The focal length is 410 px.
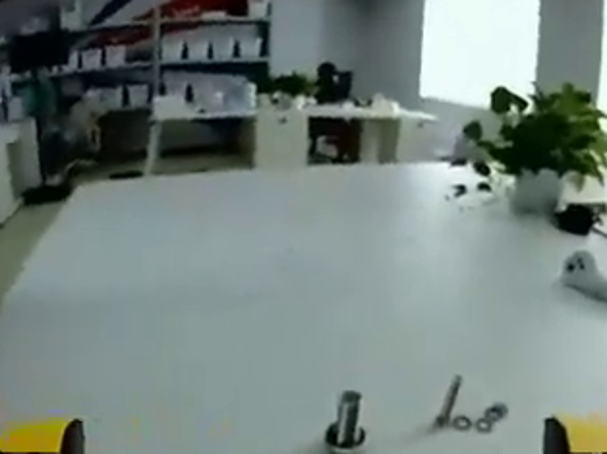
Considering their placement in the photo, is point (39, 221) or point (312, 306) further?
point (39, 221)

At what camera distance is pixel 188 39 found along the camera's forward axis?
5.070m

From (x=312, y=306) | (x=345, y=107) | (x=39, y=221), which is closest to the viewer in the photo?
(x=312, y=306)

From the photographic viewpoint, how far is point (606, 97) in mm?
2114

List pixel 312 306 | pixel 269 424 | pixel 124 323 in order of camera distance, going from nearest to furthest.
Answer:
pixel 269 424
pixel 124 323
pixel 312 306

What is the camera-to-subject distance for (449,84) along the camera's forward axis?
387.7cm

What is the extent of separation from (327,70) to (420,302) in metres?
3.872

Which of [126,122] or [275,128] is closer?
[275,128]

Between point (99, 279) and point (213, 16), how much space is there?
5.407 metres

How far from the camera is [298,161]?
324.1cm

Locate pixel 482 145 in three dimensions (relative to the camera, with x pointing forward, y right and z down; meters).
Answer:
(0.996, 0.471, -0.218)

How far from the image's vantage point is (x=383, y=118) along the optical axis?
369.6 centimetres

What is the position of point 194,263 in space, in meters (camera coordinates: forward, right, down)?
(0.672, -0.184, 0.061)

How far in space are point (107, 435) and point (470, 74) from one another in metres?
4.063

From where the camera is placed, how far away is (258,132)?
10.353 ft

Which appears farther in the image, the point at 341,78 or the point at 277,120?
the point at 341,78

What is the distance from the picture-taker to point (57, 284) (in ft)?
1.903

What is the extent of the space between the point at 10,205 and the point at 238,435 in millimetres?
3653

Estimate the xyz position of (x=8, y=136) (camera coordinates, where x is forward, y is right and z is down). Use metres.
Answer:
(2.980, -2.698, -0.861)

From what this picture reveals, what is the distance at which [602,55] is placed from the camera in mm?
2060

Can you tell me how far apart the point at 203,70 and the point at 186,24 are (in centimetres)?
73.1

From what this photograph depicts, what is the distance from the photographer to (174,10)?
4882 millimetres

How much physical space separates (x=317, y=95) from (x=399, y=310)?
12.176ft
